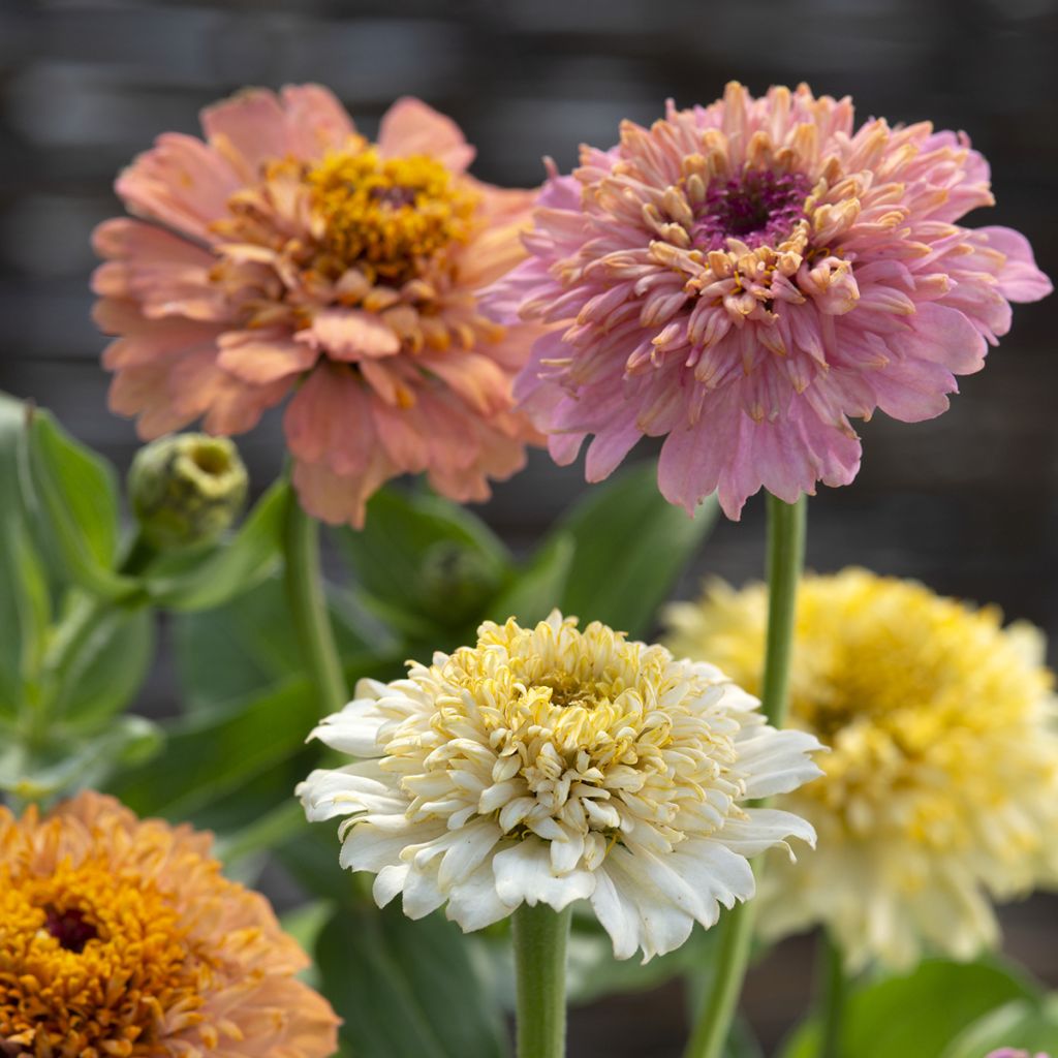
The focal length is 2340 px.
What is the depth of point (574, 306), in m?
0.305
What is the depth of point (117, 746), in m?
0.387
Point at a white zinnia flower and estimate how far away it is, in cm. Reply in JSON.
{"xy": [560, 784], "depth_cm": 27.4}
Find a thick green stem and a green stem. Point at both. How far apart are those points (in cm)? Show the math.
Thick green stem: at (311, 607), depth ≈ 37.0 cm
Green stem: at (782, 602), depth ≈ 31.7 cm
Difference across the image ≈ 6.9 cm
Depth difference = 37.0 − 31.7 = 5.3 cm
Total distance = √(difference across the image² + depth difference²) = √(6.9² + 5.3²) = 8.7 cm
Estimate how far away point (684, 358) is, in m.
0.296
